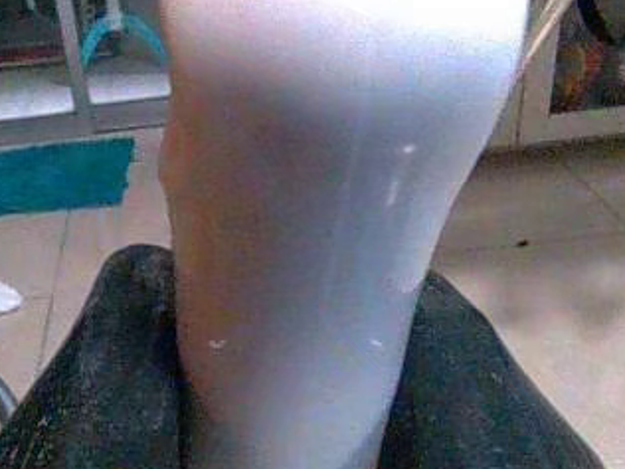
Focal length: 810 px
**Give me the depth of the spot at 101,309.**
Its depth is about 7.2 cm.

**Estimate depth: the spot at 190,378.**
6.7 cm or so.

**If I'm looking through this camera, how far away is the spot at 309,378?**
About 6.3 cm from the camera.

**How much distance lies between the spot at 236,436 and the spot at 190,378, point to point?**
Close to 0.6 cm.

**Guess how far the spot at 208,444 is from the lens.**
It's about 6.9 cm away.

